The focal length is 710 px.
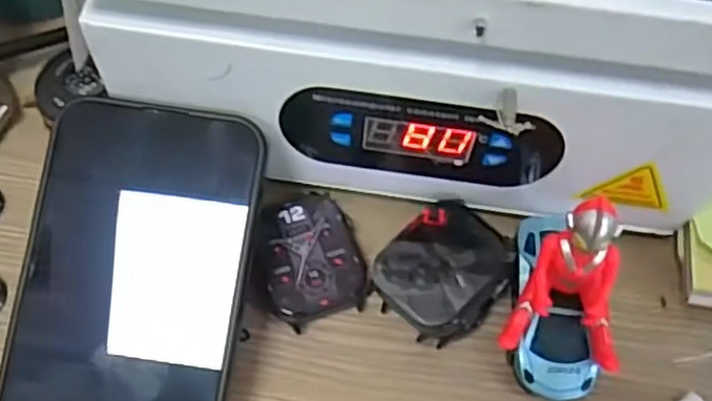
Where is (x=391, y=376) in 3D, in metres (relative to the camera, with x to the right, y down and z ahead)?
(0.013, 0.065, 0.261)

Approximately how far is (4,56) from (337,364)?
203 mm

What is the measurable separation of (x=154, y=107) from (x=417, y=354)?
130 millimetres

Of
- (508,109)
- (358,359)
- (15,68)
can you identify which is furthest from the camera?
(15,68)

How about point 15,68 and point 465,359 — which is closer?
point 465,359

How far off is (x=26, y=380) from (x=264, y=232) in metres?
0.095

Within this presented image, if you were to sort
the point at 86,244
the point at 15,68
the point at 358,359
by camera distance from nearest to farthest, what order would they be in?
the point at 86,244
the point at 358,359
the point at 15,68

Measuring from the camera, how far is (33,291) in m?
0.233

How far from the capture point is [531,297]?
0.248 m

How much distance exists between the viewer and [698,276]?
26.0cm

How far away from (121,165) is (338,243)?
0.084 metres

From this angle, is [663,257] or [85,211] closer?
[85,211]

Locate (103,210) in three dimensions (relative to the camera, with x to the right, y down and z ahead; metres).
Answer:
(-0.086, 0.003, 0.241)

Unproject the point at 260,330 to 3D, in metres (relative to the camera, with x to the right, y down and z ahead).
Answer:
(-0.036, 0.049, 0.266)

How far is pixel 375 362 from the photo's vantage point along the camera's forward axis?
0.263 m

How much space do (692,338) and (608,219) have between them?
3.36 inches

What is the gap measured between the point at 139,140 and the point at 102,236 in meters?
0.035

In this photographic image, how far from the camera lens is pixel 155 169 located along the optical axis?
24.4 cm

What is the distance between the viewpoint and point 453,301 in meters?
0.250

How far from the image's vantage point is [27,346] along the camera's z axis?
230 mm

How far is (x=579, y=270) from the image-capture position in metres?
0.237

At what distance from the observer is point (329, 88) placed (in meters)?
0.228
